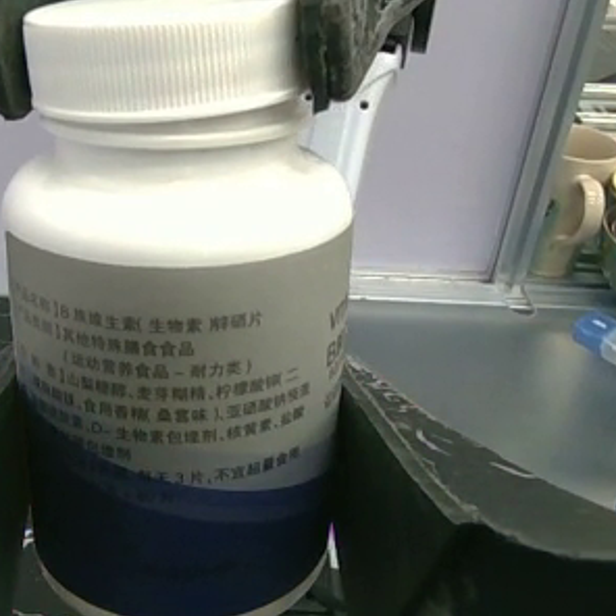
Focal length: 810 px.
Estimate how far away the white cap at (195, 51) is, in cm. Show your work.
Real size: about 3.4 cm
Endpoints: (27, 66), (297, 43)
Apparent size = sqrt((297 - 27)^2 + (66 - 43)^2) = 271 px
Distance from the camera = focal length * real size / apparent size = 810 * 3.4 / 271 = 10.2 cm
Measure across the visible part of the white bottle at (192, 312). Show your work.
Real size: about 4.7 cm
Endpoints: (12, 325), (344, 302)
Apparent size = sqrt((344 - 12)^2 + (325 - 302)^2) = 333 px
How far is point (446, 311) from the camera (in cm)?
79.7
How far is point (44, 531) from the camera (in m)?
0.126
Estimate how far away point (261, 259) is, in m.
0.100
